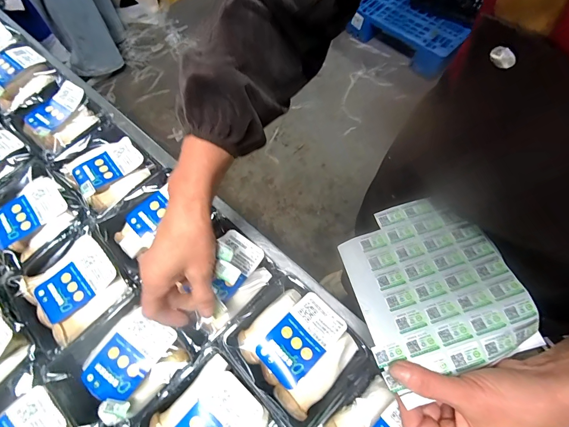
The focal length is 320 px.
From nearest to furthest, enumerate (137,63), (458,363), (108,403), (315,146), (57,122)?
(458,363), (108,403), (57,122), (315,146), (137,63)

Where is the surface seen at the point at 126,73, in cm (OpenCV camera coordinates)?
(-83.3, -73.2, 170.0)

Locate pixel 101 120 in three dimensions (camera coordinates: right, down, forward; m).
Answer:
(-0.295, -0.148, 0.517)

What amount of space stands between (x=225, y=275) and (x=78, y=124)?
391 millimetres

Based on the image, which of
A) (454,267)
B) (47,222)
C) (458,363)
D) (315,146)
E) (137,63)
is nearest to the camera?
(458,363)

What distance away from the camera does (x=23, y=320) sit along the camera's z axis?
0.391 metres

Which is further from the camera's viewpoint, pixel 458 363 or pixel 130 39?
pixel 130 39

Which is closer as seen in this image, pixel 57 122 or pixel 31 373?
pixel 31 373

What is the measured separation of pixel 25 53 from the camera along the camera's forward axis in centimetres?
57.0

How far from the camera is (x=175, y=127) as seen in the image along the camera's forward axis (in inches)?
58.76

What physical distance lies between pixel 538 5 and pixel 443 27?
165.9cm

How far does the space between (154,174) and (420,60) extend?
1491 millimetres

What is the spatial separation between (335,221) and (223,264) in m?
1.039

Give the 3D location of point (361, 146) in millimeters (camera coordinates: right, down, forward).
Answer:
(339, -293, 1438)

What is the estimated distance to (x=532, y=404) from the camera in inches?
8.60

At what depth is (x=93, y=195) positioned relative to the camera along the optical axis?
462 millimetres

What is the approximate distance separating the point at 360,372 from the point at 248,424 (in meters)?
0.132

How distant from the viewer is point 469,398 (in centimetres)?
22.6

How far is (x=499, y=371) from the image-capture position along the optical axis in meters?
0.241

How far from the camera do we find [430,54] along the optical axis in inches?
59.55

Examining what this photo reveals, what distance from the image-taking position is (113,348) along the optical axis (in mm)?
360

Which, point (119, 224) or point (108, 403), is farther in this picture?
point (119, 224)

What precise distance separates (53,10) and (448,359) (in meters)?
1.837
